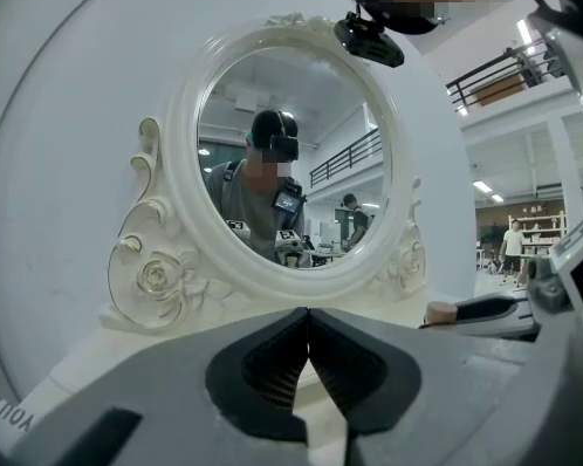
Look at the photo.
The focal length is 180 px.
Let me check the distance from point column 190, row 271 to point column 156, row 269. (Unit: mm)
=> approximately 47 mm
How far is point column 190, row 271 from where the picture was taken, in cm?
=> approximately 23.9 cm
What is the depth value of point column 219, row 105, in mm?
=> approximately 274 mm
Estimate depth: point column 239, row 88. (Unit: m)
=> approximately 0.286 m
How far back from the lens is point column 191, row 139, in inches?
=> approximately 9.1 in
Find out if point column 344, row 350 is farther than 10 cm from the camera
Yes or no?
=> no
